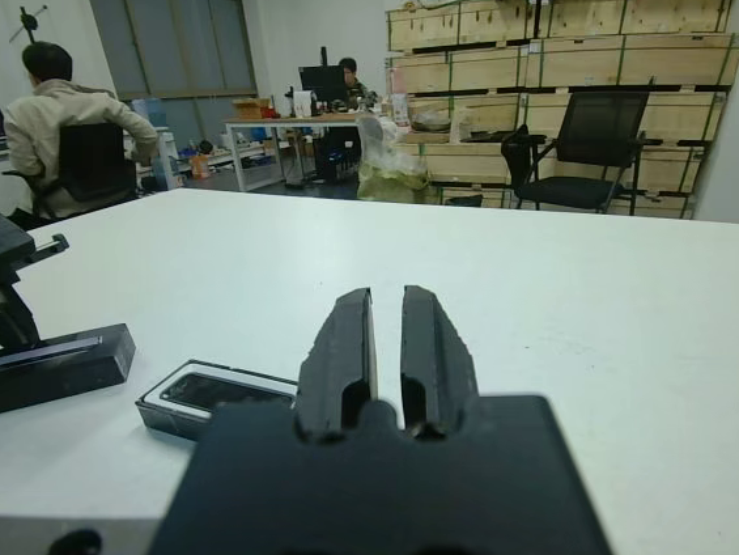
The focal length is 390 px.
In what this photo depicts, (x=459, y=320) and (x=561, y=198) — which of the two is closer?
(x=459, y=320)

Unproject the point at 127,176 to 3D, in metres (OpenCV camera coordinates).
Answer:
(-1.271, -0.528, 2.161)

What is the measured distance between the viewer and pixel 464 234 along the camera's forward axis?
0.561 meters

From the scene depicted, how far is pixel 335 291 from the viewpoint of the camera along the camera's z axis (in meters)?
0.417

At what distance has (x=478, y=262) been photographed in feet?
1.528

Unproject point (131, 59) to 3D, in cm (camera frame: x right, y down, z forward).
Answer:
(-217.4, -198.4, 381.9)

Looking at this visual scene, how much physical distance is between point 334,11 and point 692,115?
345.4cm

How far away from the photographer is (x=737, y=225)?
52.0cm

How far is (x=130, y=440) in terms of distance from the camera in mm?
241

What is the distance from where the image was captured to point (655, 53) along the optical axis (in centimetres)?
208.8

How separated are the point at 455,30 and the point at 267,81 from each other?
115.01 inches

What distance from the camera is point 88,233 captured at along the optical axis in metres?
0.670

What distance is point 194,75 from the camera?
14.351 feet

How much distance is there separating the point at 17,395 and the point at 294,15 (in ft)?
16.506

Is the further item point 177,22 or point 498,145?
point 177,22

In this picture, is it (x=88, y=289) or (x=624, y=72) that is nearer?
(x=88, y=289)

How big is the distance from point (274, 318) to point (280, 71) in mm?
5012

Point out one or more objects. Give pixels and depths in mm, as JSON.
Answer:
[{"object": "office chair", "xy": [598, 149], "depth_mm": 2085}, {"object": "person", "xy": [38, 119], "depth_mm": 1676}, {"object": "box", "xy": [207, 394], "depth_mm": 245}]
